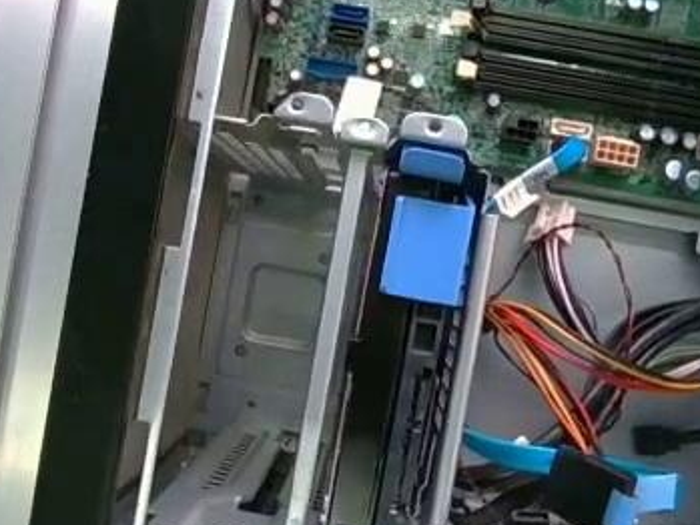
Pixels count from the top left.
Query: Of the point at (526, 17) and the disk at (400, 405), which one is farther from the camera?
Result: point at (526, 17)
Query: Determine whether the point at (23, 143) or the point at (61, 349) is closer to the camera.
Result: point at (61, 349)
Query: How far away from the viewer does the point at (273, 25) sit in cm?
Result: 34
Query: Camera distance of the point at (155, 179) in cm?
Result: 19
